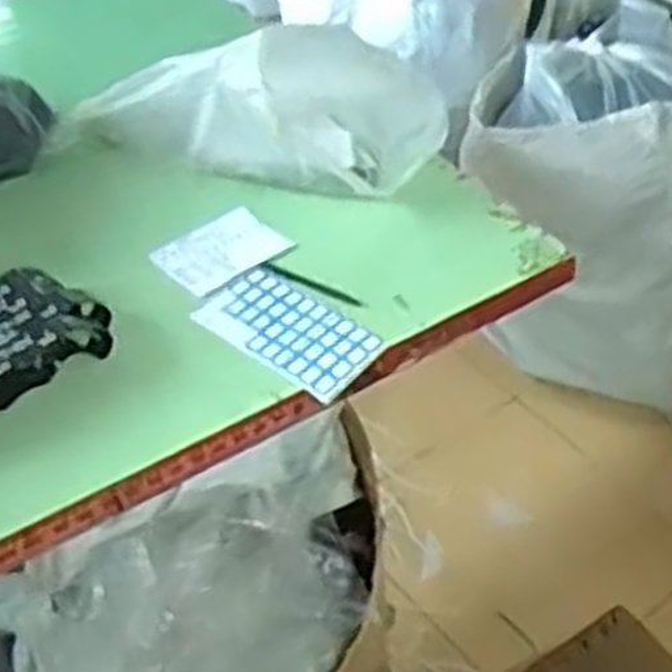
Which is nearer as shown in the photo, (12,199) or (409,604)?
(12,199)

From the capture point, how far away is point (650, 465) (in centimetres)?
204.5

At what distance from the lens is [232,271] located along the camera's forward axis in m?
1.246

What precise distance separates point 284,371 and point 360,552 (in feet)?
1.290

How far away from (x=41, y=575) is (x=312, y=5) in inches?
63.18

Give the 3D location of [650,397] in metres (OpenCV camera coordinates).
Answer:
(0.690, 0.135, 2.272)

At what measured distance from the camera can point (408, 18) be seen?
2147 millimetres

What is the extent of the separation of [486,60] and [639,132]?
44.5 centimetres

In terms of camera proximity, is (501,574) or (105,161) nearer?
(105,161)

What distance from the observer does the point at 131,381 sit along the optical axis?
1.090 meters

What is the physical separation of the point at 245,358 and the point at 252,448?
4.01 inches

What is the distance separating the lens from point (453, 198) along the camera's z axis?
4.611 feet

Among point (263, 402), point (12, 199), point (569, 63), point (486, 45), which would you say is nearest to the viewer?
point (263, 402)

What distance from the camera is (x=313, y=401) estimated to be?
44.67 inches

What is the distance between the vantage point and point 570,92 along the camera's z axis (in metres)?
1.935

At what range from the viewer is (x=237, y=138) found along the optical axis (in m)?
1.379

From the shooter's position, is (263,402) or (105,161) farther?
(105,161)

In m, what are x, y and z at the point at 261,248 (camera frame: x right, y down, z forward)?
(-0.092, -0.108, 1.278)

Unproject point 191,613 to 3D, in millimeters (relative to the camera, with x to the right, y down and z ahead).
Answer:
(-165, 317, 1220)

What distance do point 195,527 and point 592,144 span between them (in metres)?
1.127

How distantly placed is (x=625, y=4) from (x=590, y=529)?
1177mm

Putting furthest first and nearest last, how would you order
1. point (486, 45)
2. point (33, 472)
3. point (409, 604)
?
point (486, 45) > point (409, 604) > point (33, 472)

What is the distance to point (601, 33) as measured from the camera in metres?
2.258
